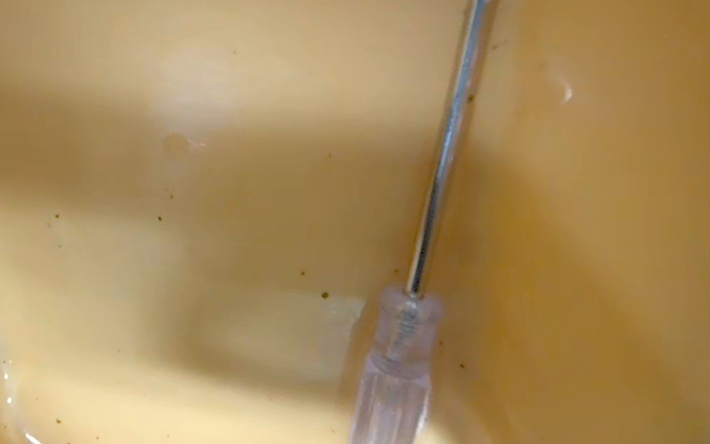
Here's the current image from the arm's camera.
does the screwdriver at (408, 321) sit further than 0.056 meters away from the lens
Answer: yes
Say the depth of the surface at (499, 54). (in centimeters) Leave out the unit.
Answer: 11.5
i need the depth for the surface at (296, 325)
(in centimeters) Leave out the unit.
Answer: 13.1
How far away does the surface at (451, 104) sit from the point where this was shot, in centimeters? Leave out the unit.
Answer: 11.8
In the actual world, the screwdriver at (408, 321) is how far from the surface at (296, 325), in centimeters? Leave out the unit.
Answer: 2.9
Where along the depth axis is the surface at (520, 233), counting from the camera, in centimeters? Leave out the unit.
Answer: 11.7
